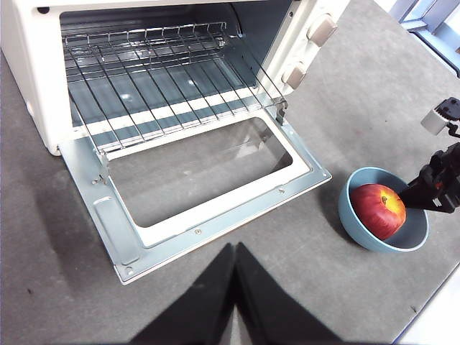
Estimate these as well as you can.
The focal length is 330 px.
Horizontally, the apple at [379, 208] is offset from the gripper to the right.
For the fingertips to be even with the cream TOSHIBA oven at [155, 96], the arm must advance 0.365 m.
The lateral shift required before the jaws line up with the cream TOSHIBA oven at [155, 96] is 0.114 m left.
